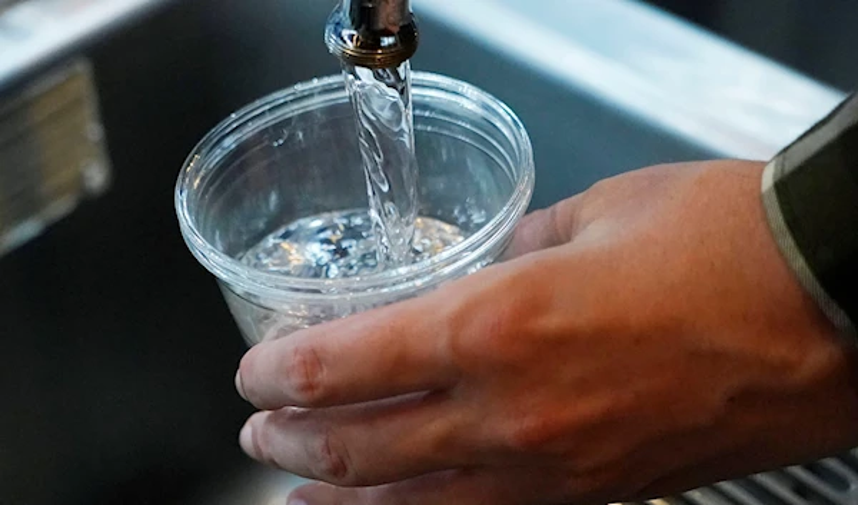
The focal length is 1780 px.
What is the real-world size of the clear plastic cup at its longest? approximately 0.113 meters
